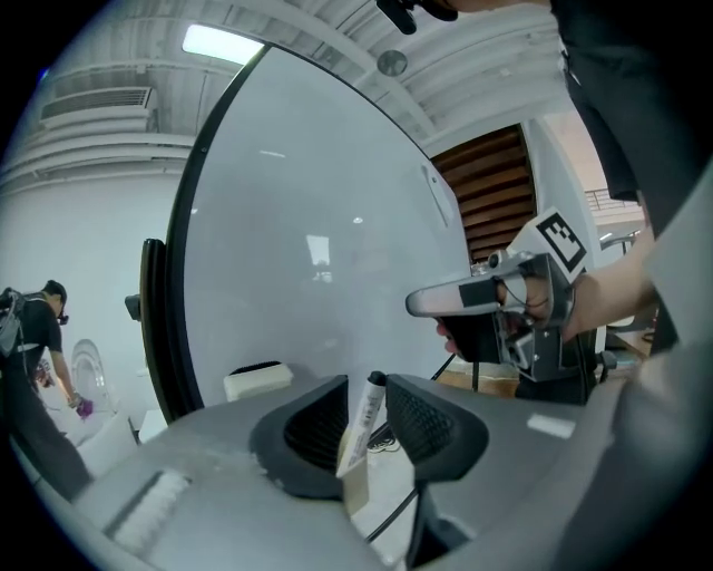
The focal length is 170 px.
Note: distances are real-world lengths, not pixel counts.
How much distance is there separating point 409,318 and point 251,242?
0.325 meters

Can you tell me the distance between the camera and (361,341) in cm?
25.7

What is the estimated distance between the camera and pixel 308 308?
0.201m

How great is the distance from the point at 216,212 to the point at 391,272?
292mm

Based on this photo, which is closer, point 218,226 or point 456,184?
point 218,226

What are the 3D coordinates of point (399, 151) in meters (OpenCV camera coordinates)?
(0.125, -0.437, 0.443)

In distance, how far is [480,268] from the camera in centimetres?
203.1

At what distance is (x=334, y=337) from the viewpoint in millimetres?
223

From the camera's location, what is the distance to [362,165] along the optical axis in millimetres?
304

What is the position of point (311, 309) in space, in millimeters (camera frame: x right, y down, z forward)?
(-61, 27, 204)

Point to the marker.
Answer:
[362,423]

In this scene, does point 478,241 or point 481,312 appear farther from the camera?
point 478,241

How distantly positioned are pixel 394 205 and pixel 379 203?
64mm

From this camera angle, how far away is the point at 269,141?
0.171 m

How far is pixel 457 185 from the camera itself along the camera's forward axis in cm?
191.2

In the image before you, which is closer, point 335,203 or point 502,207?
point 335,203

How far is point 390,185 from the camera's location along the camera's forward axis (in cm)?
36.9

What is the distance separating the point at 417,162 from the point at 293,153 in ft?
1.781
